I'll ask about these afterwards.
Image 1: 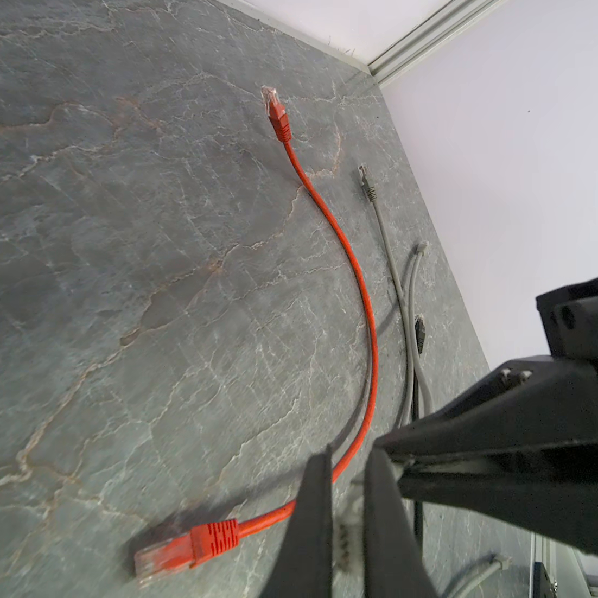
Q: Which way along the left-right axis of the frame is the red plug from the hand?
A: left
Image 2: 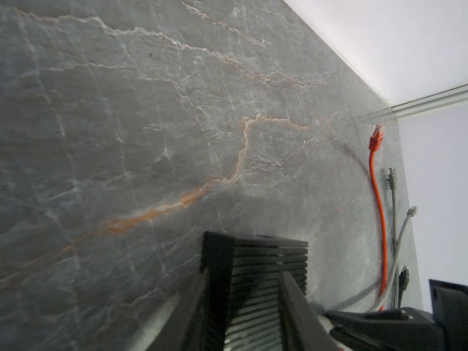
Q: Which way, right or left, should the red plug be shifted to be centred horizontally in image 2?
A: left
